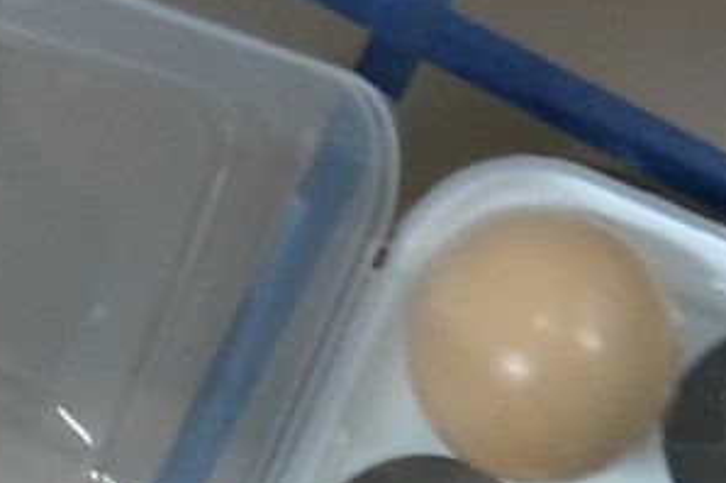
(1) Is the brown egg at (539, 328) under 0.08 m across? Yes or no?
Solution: Yes.
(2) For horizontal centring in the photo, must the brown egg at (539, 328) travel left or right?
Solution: left
